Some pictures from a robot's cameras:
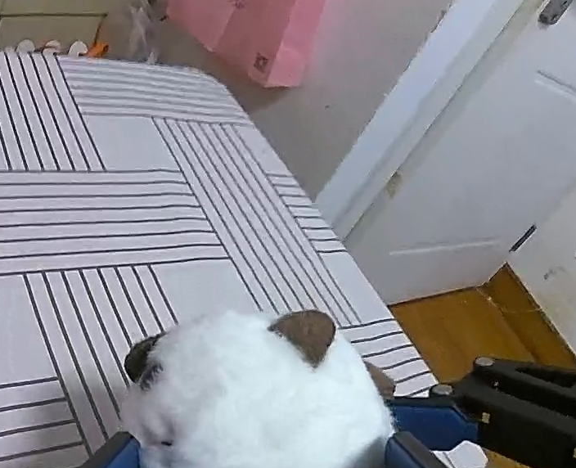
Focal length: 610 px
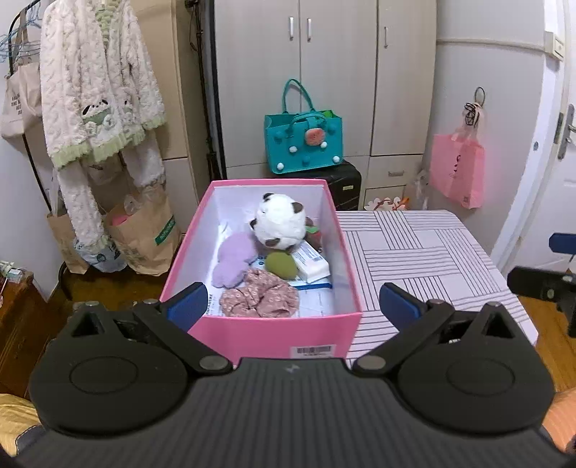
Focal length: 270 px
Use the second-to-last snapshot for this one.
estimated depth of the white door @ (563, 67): 1067 mm.
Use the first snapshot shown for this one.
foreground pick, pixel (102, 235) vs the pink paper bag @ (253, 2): Pixel (102, 235).
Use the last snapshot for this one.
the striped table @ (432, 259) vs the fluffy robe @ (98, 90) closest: The striped table.
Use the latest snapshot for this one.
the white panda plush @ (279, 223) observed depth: 366 mm.
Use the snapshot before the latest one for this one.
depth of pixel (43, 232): 303 mm.
